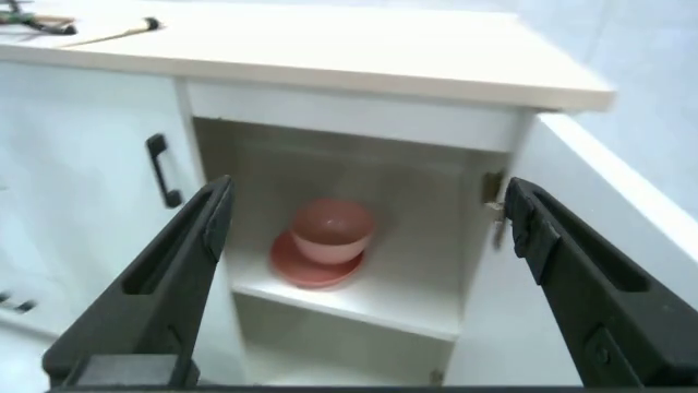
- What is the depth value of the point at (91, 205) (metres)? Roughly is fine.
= 0.54
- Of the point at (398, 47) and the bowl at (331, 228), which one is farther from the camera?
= bowl at (331, 228)
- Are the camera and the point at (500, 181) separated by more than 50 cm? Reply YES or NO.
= NO
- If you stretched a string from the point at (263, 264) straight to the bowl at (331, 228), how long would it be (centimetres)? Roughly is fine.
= 13
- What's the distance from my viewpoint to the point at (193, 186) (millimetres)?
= 450
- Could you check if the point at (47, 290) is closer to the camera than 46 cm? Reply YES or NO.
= NO
